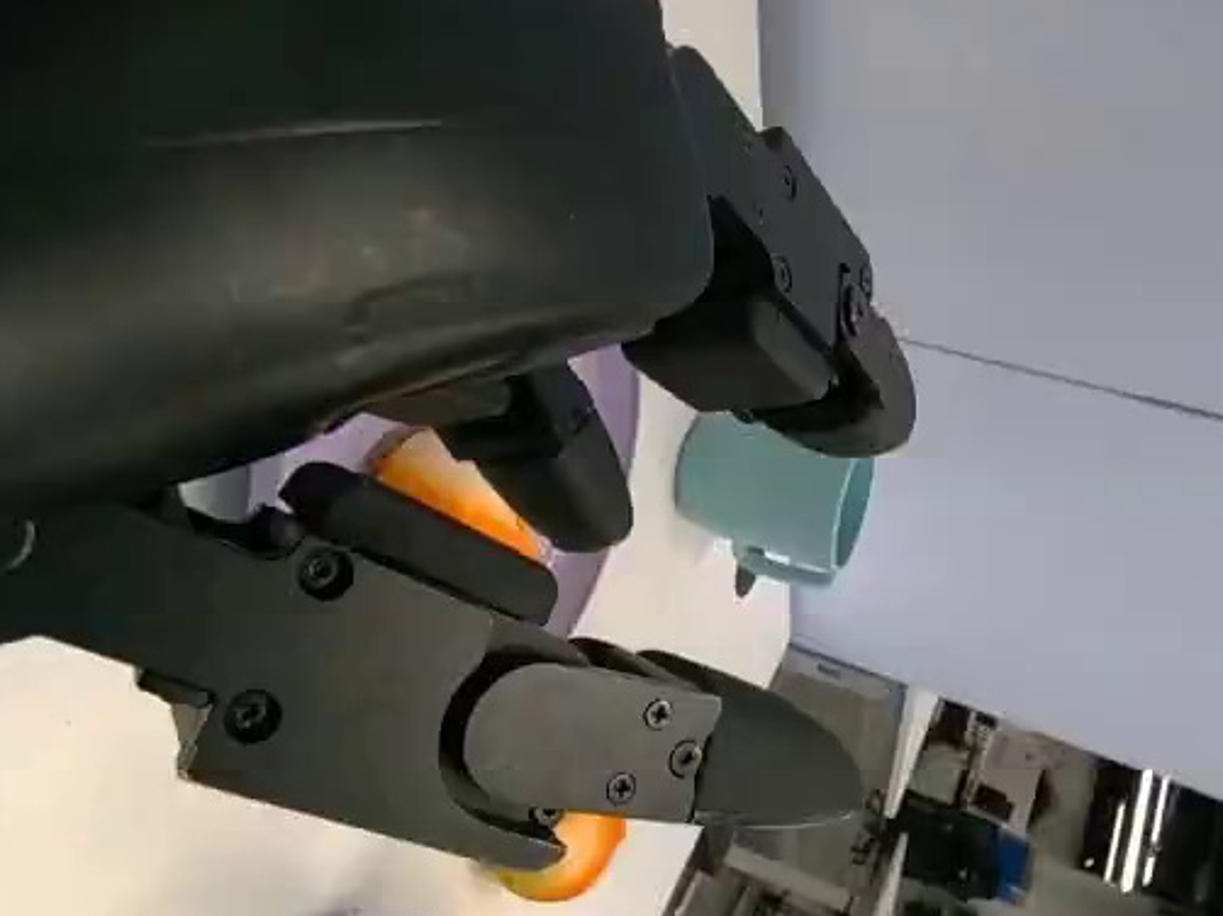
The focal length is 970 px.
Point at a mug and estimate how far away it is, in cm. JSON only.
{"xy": [775, 500], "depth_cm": 52.2}
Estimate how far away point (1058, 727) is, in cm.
82.4
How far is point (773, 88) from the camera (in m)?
0.546
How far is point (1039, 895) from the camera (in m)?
5.079
